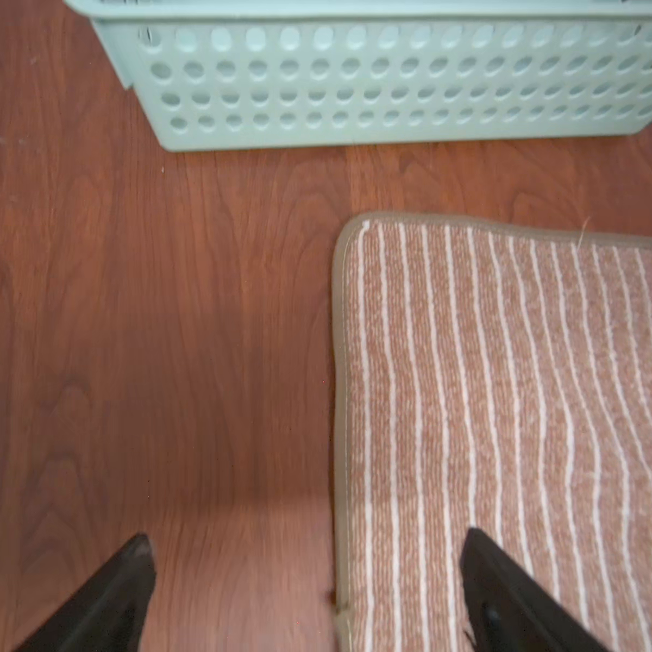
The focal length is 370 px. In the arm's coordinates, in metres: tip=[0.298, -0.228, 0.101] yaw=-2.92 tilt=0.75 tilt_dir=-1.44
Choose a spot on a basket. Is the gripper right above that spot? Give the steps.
Basket: at (240, 75)
Going straight down, the gripper lands at: (297, 493)
Gap right in the picture ≈ -0.032 m
Gap up in the picture ≈ 0.186 m
Picture right, in the arm's axes = (cos(yaw), sin(yaw)) = (cos(-2.92), sin(-2.92)) = (-0.976, -0.220)
Picture up, in the arm's axes = (-sin(yaw), cos(yaw)) = (0.220, -0.976)
Move = gap right × picture right + gap up × picture up = -0.032 × (-0.976, -0.220) + 0.186 × (0.220, -0.976) = (0.072, -0.174) m
Goal = tip + move = (0.298, -0.228) + (0.072, -0.174) = (0.370, -0.402) m
Distance to move = √(0.072² + (-0.174)²) = 0.188 m
Lined up (within 0.02 m)? 0.188 ≥ 0.02, so no
